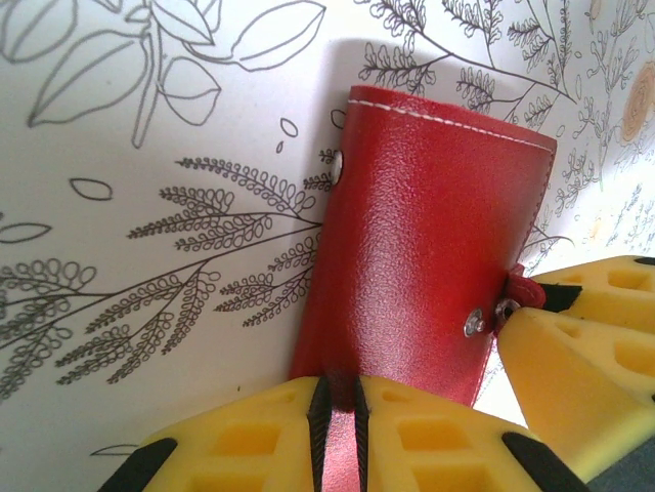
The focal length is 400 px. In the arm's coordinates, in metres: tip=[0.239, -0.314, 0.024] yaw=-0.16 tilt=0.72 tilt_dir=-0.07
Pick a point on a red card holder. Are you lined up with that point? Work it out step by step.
Red card holder: at (435, 199)
Spot straight below the gripper: (338, 392)
Error right in the image ~ 0.022 m
Error up in the image ~ 0.044 m
Image right, in the arm's axes = (cos(yaw), sin(yaw)) = (cos(-0.16), sin(-0.16)) = (0.987, -0.159)
Image up, in the arm's axes = (-sin(yaw), cos(yaw)) = (0.159, 0.987)
Move = error right * image right + error up * image up = 0.022 * (0.987, -0.159) + 0.044 * (0.159, 0.987) = (0.029, 0.040) m
Goal = tip + move = (0.239, -0.314) + (0.029, 0.040) = (0.268, -0.274) m
Length of the move = sqrt(0.029**2 + 0.040**2) = 0.049 m
Lined up (within 0.02 m)? 0.049 >= 0.02, so no
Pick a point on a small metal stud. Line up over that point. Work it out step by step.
Small metal stud: at (338, 161)
Spot straight below the gripper: (338, 392)
Error right in the image ~ 0.006 m
Error up in the image ~ 0.053 m
Image right, in the arm's axes = (cos(yaw), sin(yaw)) = (cos(-0.16), sin(-0.16)) = (0.987, -0.159)
Image up, in the arm's axes = (-sin(yaw), cos(yaw)) = (0.159, 0.987)
Move = error right * image right + error up * image up = 0.006 * (0.987, -0.159) + 0.053 * (0.159, 0.987) = (0.014, 0.051) m
Goal = tip + move = (0.239, -0.314) + (0.014, 0.051) = (0.253, -0.263) m
Length of the move = sqrt(0.014**2 + 0.051**2) = 0.053 m
Lined up to begin with (within 0.02 m)? 0.053 >= 0.02, so no
